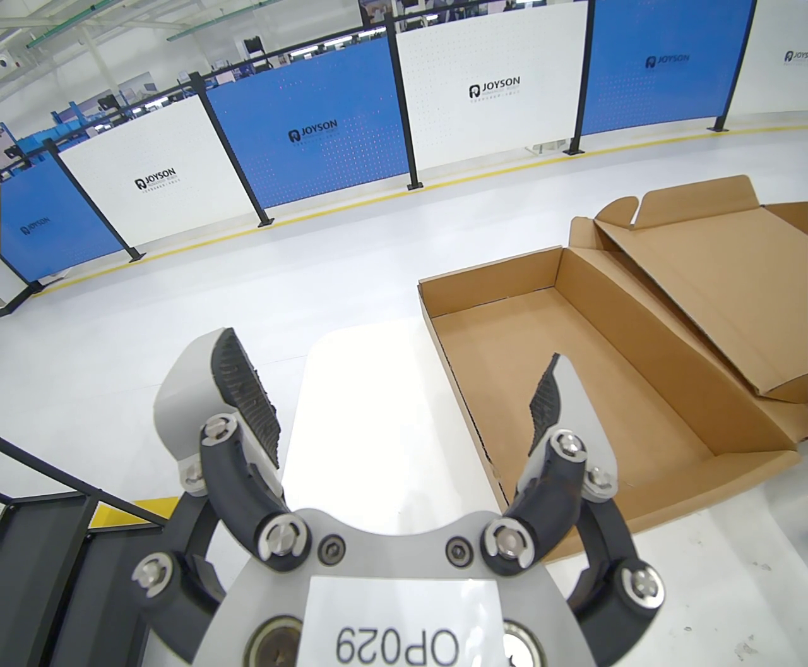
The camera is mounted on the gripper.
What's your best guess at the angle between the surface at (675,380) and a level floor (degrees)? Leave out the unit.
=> 83
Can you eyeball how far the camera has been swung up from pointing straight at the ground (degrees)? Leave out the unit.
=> 46
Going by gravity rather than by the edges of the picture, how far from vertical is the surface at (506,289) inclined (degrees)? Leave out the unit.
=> 6
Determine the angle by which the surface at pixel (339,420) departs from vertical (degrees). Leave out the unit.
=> 90
